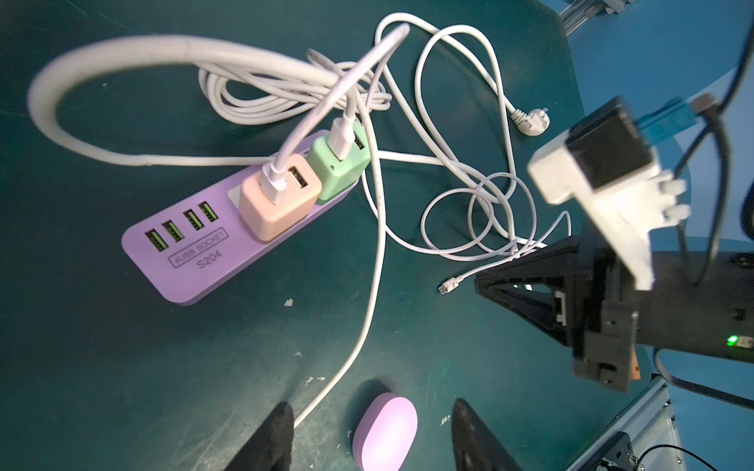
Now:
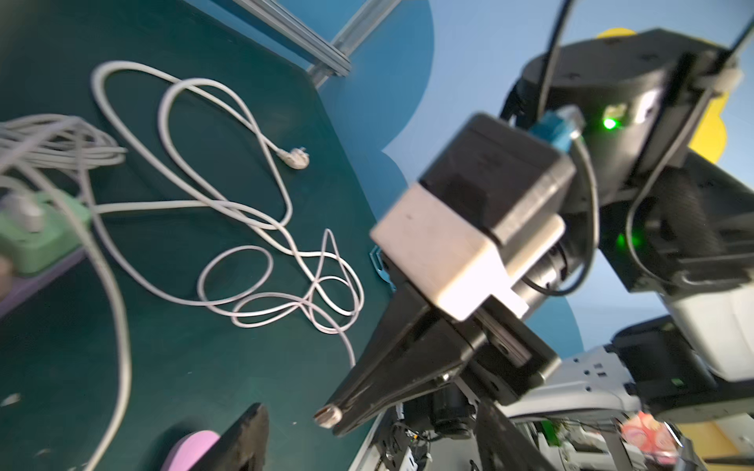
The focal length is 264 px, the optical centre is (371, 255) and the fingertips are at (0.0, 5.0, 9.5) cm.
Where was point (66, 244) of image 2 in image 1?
[352, 177]
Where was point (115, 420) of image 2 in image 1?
[353, 355]
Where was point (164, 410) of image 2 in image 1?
[374, 358]
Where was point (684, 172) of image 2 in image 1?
out of view
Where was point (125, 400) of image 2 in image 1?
[363, 342]
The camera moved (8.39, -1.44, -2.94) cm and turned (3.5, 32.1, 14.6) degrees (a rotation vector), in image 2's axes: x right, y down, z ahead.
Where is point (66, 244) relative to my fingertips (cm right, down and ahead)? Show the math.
In image 1: (352, 177)
Lens distortion: small
Without the rotation = (352, 177) rotated by (-3.5, -32.1, -14.6) degrees = (157, 208)
Parallax in x = 157 - 66 = 91 px
Pixels from centre = 157 - 371 = -214 px
Depth = (focal length * move right - pixels from centre * move ahead) / parallax = (264 * 8.39 - (-214) * (-2.94)) / 91 = (2214.96 - 629.16) / 91 = 1585.8 / 91 = 17.4 cm
Right of the camera = (x - centre x) * depth / focal length = (66 - 371) * 17.4 / 264 = -20.1 cm
Down from the camera = (y - centre y) * depth / focal length = (244 - 255) * 17.4 / 264 = -0.7 cm
Offset = (right, down, depth) - fingertips = (-20.1, -0.7, 17.4) - (0.0, 5.0, 9.5) = (-20.1, -5.7, 7.9) cm
Between the fingers? no
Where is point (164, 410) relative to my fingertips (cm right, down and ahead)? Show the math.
In image 1: (374, 358)
Lens distortion: small
Without the rotation = (374, 358) rotated by (-3.5, -32.1, -14.6) degrees = (245, 409)
Parallax in x = 245 - 164 = 81 px
Pixels from centre = 245 - 371 = -126 px
Depth = (focal length * move right - pixels from centre * move ahead) / parallax = (264 * 8.39 - (-126) * (-2.94)) / 81 = (2214.96 - 370.44) / 81 = 1844.52 / 81 = 22.8 cm
Right of the camera ~ -18.0 cm
Down from the camera ~ 12.5 cm
Offset = (right, down, depth) - fingertips = (-18.0, 12.5, 22.8) - (0.0, 5.0, 9.5) = (-18.0, 7.5, 13.3) cm
Between the fingers? no
